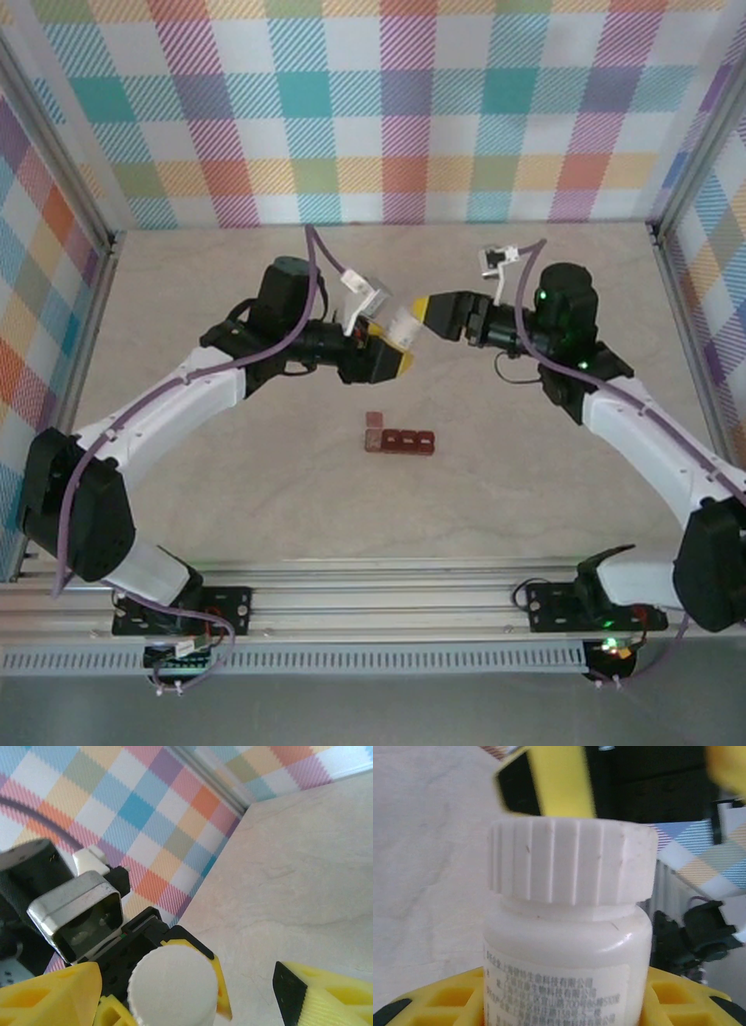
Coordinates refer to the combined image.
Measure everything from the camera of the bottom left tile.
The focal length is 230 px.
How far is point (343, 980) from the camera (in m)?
0.071
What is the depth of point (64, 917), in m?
0.112
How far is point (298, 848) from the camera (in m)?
0.499
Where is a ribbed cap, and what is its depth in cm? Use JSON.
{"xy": [169, 985], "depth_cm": 10.2}
